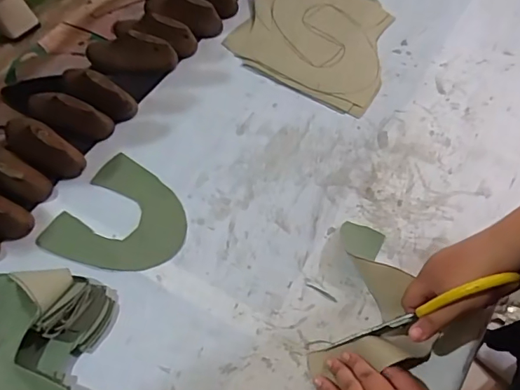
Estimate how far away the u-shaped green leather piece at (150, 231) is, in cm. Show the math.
Opposite edges: (148, 170), (66, 259)
True span ~ 15.3 cm
Apparent span = sqrt((148 - 66)**2 + (259 - 170)**2) = 121 px
Focal length ~ 480 px
Distance from the camera = focal length * true span / apparent span = 480 * 15.3 / 121 = 60.7 cm
